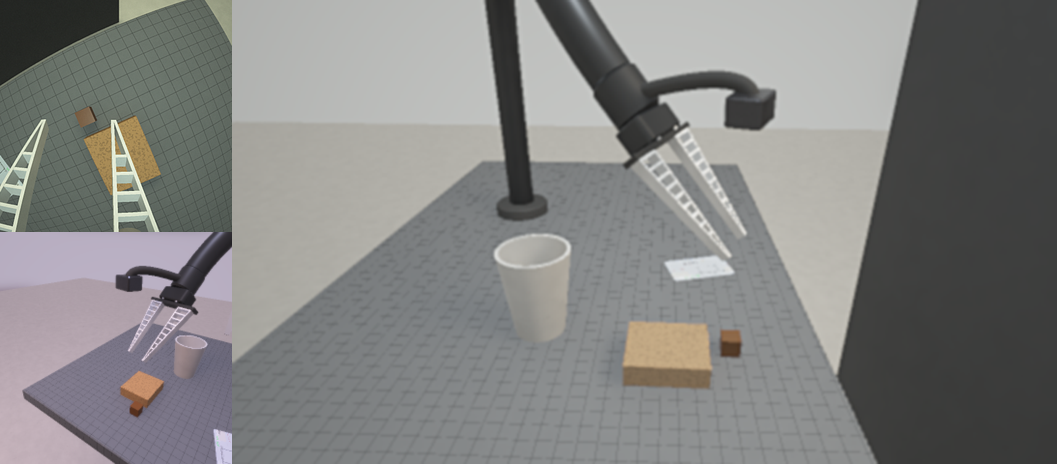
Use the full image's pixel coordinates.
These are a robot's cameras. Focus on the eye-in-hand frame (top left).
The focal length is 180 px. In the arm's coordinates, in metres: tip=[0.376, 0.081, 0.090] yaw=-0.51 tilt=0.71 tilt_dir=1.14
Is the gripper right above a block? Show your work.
Block: pixel (85, 116)
Where the gripper would land, going straight down: (99, 116)
Gap right in the picture: about -0.016 m
Gap up in the picture: about 0.002 m
Picture right, in the arm's axes = (cos(yaw), sin(yaw)) = (cos(-0.51), sin(-0.51)) = (0.873, -0.488)
Picture up, in the arm's axes = (-sin(yaw), cos(yaw)) = (0.488, 0.873)
Move = gap right * picture right + gap up * picture up = -0.016 * (0.873, -0.488) + 0.002 * (0.488, 0.873) = (-0.013, 0.010) m
Target = tip + move = (0.376, 0.081) + (-0.013, 0.010) = (0.363, 0.091) m
Distance to move = sqrt((-0.013)^2 + 0.010^2) = 0.016 m
Lined up (within 0.02 m)? 0.016 < 0.02, so yes
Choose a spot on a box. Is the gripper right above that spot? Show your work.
Box: pixel (135, 149)
Where the gripper would land, going straight down: (99, 116)
Gap right in the picture: about 0.046 m
Gap up in the picture: about -0.039 m
Picture right, in the arm's axes = (cos(yaw), sin(yaw)) = (cos(-0.51), sin(-0.51)) = (0.873, -0.488)
Picture up, in the arm's axes = (-sin(yaw), cos(yaw)) = (0.488, 0.873)
Move = gap right * picture right + gap up * picture up = 0.046 * (0.873, -0.488) + (-0.039) * (0.488, 0.873) = (0.021, -0.056) m
Target = tip + move = (0.376, 0.081) + (0.021, -0.056) = (0.397, 0.025) m
Distance to move = sqrt(0.021^2 + (-0.056)^2) = 0.060 m
Lined up (within 0.02 m)? 0.060 >= 0.02, so no
